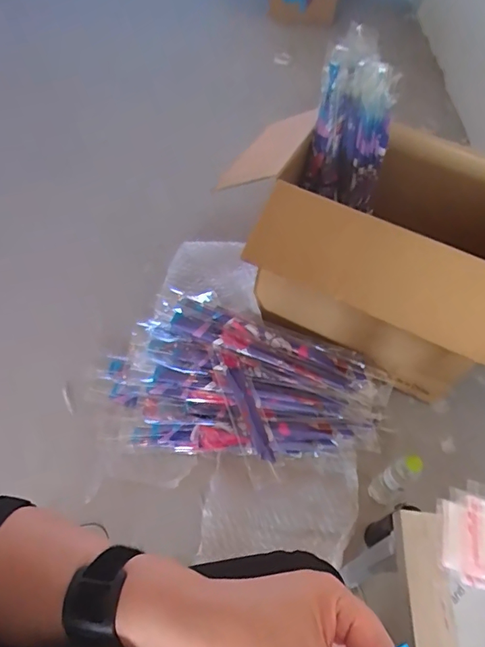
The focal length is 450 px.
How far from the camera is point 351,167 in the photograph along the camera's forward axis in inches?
45.44

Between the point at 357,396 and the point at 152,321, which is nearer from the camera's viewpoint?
the point at 357,396

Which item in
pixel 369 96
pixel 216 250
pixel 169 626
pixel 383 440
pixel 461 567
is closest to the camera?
pixel 169 626

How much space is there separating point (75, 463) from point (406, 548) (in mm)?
780

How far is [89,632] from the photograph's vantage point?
0.272 m

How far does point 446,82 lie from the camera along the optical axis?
2.385m

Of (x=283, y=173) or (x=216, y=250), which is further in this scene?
(x=216, y=250)

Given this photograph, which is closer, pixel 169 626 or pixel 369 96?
pixel 169 626

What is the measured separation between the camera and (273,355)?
1.233 metres

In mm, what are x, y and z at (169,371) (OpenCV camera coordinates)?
(-192, 128, 1204)

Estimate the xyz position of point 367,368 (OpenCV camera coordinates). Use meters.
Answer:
(0.335, 0.120, 1.218)

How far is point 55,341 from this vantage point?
1.143 m

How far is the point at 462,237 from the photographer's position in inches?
49.19

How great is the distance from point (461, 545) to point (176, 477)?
25.86 inches

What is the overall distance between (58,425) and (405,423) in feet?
2.925

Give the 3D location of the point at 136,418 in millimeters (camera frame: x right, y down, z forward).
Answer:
(-267, 238, 1140)

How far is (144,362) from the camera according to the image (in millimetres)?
1233

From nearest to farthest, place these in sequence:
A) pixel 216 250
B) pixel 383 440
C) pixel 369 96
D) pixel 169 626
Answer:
pixel 169 626 → pixel 369 96 → pixel 383 440 → pixel 216 250

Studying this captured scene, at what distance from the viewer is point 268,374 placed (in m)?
1.210

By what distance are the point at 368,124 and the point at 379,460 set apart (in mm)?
821

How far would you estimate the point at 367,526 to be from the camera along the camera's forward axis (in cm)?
105.4

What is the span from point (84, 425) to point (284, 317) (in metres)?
0.600

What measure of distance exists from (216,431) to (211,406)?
2.76 inches
